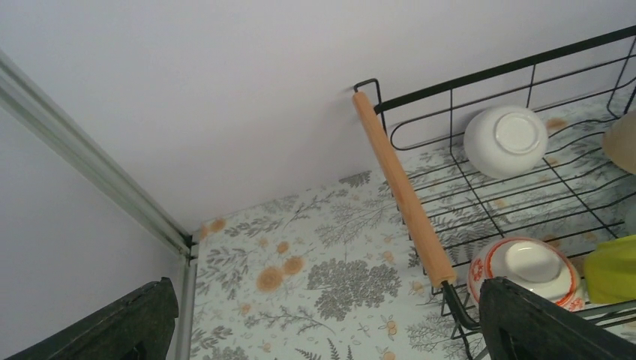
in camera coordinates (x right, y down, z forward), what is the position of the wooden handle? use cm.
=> (8.4, 5.5, 24.2)
